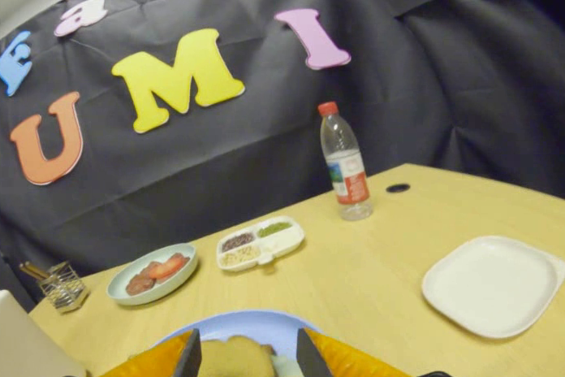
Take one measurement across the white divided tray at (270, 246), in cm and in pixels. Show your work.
Actual size: about 17.0 cm
Edges: (216, 258), (302, 229)
Size in pixels = sqrt((302 - 216)^2 + (258 - 229)^2) = 91 px
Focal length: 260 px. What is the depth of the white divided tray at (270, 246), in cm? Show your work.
Distance = focal length * actual size / size in pixels = 260 * 17.0 / 91 = 48.6 cm
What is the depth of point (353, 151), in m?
0.400
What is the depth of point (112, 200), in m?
0.722
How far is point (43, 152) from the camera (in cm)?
64.6
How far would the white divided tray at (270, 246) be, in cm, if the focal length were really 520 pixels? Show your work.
Distance = focal length * actual size / size in pixels = 520 * 17.0 / 91 = 97.1 cm
